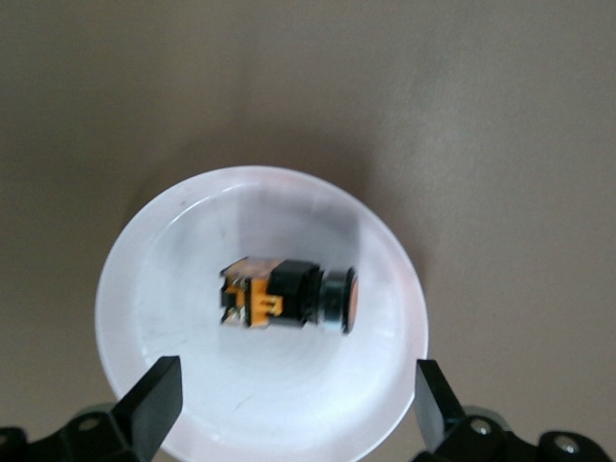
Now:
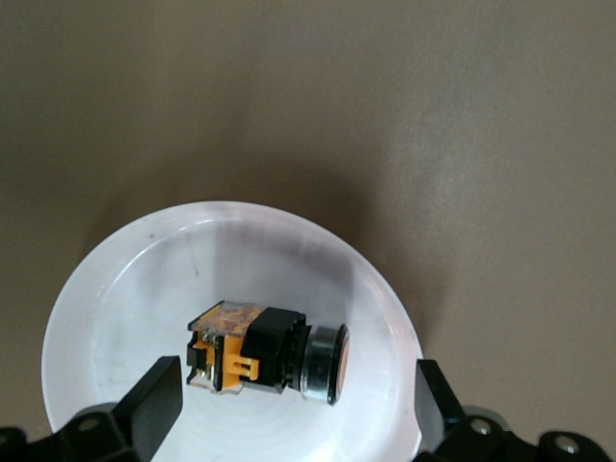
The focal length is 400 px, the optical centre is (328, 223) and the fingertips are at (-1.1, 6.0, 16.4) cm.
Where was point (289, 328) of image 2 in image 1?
[305, 274]
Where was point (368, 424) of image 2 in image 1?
[378, 361]
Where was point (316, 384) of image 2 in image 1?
[331, 316]
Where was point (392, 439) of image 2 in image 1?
[399, 374]
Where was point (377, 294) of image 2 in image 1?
[382, 242]
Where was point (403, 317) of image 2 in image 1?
[405, 261]
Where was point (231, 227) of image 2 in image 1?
[251, 192]
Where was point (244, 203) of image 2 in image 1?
[261, 166]
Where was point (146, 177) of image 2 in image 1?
[175, 152]
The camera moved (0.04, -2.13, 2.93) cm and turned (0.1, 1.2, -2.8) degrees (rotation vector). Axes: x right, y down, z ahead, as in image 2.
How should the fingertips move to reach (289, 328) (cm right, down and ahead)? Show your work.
Match in image 1: (305, 274)
Lens distortion: small
Without the rotation = (305, 274) rotated by (-0.1, -1.2, 2.8) degrees = (294, 273)
Shift in y = 273 - 328 = -55 px
Pixels from centre = 273 - 223 = 50 px
Depth = (focal length * move down - pixels from centre * move ahead) / shift = (400 * (-2.13) - 50 * 2.93) / (-55) = (-852 - 146.5) / (-55) = -998.5 / (-55) = 18.2 cm
Right of the camera = (x - centre x) * depth / focal length = (289 - 328) * 18.2 / 400 = -1.8 cm
Down from the camera = (y - centre y) * depth / focal length = (328 - 223) * 18.2 / 400 = 4.8 cm
From the fingertips = (right, down, depth) - fingertips = (-1.8, 4.8, 18.2) - (-1.1, 6.0, 16.4) = (-0.7, -1.2, 1.8) cm
If I closed now, would that point be between the fingertips? no
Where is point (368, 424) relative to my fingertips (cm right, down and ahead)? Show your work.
Match in image 1: (378, 361)
Lens distortion: small
Without the rotation = (378, 361) rotated by (-0.1, -1.2, 2.8) degrees = (363, 364)
Shift in y = 364 - 424 = -60 px
Pixels from centre = 364 - 223 = 141 px
Depth = (focal length * move down - pixels from centre * move ahead) / shift = (400 * (-2.13) - 141 * 2.93) / (-60) = (-852 - 413.13) / (-60) = -1265.13 / (-60) = 21.1 cm
Right of the camera = (x - centre x) * depth / focal length = (368 - 328) * 21.1 / 400 = 2.1 cm
Down from the camera = (y - centre y) * depth / focal length = (424 - 223) * 21.1 / 400 = 10.6 cm
From the fingertips = (right, down, depth) - fingertips = (2.1, 10.6, 21.1) - (-1.1, 6.0, 16.4) = (3.2, 4.6, 4.7) cm
If I closed now, would that point be between the fingertips? no
